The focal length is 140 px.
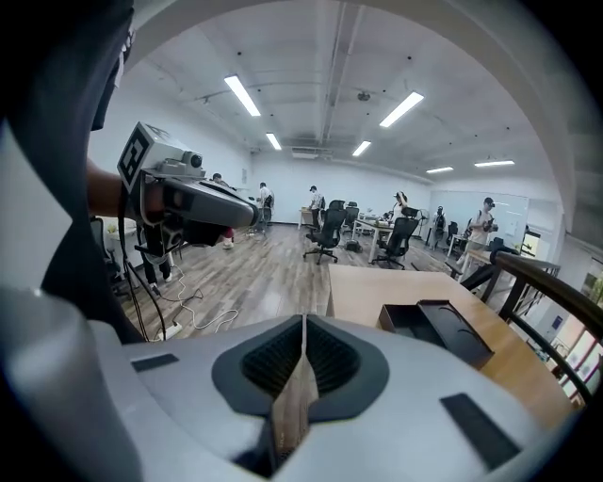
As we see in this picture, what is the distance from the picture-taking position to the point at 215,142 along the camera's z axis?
2.989 metres

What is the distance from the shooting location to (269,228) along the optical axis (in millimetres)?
5074

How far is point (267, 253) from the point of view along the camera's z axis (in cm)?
289.2

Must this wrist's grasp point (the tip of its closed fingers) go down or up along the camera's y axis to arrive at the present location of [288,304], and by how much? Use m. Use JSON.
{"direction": "down", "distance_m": 0.616}

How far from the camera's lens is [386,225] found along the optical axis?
2609 mm

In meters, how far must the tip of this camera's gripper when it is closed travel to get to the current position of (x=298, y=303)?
1.590

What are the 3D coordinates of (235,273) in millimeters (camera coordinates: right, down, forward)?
(-1041, 428, 2042)

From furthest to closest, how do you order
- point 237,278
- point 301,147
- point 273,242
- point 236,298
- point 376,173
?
1. point 376,173
2. point 301,147
3. point 273,242
4. point 237,278
5. point 236,298

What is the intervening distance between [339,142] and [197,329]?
6.096 meters

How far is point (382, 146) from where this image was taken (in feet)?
13.710

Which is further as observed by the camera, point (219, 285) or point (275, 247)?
point (275, 247)

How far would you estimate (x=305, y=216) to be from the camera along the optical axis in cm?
561.4

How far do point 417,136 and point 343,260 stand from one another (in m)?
4.470

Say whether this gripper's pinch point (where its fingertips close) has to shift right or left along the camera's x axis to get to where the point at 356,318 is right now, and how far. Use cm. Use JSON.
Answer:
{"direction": "right", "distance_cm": 17.5}

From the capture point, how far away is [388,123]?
2.025m

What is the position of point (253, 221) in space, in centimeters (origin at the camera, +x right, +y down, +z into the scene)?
(-5.5, -2.7, 15.4)

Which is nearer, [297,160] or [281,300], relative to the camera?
[281,300]

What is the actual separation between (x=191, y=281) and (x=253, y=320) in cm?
120.7

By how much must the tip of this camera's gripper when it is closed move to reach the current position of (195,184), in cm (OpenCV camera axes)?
(-11.7, -12.4, 2.7)

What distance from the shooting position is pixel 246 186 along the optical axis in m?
5.099

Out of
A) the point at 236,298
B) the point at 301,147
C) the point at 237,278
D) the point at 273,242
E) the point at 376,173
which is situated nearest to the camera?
the point at 236,298

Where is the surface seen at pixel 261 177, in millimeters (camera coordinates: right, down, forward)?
(-1680, -2747, 5309)

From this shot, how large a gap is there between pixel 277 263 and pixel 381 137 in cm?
502.5

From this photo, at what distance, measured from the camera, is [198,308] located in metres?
1.270

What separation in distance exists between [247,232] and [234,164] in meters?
2.327

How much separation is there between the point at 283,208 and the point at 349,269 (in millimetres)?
5225

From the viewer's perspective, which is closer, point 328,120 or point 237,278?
point 237,278
